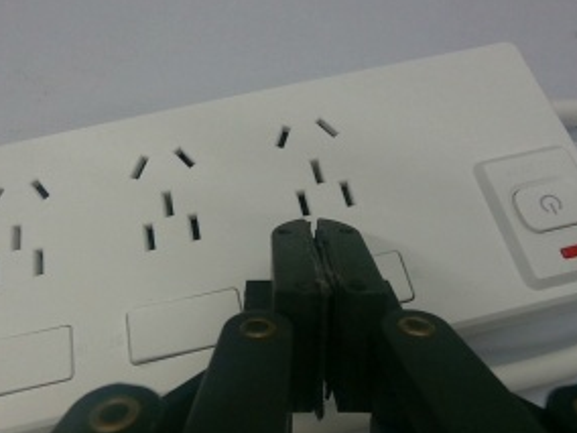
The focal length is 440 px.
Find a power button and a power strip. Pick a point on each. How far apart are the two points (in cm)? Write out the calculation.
Power button: pixel (547, 202), depth ≈ 11.9 cm
Power strip: pixel (57, 253), depth ≈ 12.3 cm
Difference in the image plane ≈ 13.5 cm
Depth difference = 12.3 - 11.9 = 0.4 cm
Distance = √(difference in the image plane² + depth difference²) = √(13.5² + 0.4²) = 13.5 cm
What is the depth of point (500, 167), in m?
0.12
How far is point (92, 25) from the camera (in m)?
0.19
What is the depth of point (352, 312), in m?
0.07
